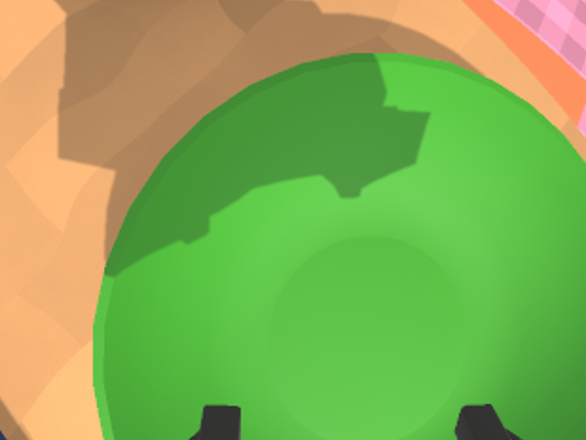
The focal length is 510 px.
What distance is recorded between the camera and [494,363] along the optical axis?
185 mm

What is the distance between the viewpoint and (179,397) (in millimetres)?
149

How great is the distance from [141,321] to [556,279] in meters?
0.148

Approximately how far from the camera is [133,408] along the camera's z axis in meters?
0.132

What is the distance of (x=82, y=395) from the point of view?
0.532ft

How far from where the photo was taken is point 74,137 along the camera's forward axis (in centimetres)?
17.2

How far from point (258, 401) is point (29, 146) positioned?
0.123 m

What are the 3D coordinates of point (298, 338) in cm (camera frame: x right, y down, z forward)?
(0.2, 4.1, 17.4)

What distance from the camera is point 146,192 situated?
0.129 metres

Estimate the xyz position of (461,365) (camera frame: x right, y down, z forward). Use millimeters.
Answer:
(66, 54, 185)

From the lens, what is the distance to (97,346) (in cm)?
12.3

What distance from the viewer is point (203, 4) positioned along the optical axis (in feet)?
0.610
